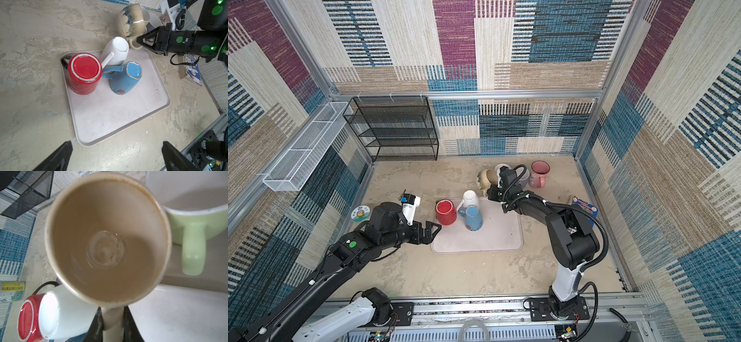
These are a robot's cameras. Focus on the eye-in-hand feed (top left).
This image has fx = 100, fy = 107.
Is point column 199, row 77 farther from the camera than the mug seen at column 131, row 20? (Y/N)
Y

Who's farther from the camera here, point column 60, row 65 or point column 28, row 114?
Between point column 28, row 114 and point column 60, row 65, the one that lies farther from the camera is point column 60, row 65.

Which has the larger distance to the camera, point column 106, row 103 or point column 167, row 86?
Comparing point column 167, row 86 and point column 106, row 103, the more distant object is point column 167, row 86.

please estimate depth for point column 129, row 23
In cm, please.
The camera is separated from point column 129, row 23 by 32.8 cm.

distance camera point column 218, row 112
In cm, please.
Relative to the camera, point column 218, row 112 sits at a depth of 52.0 cm.

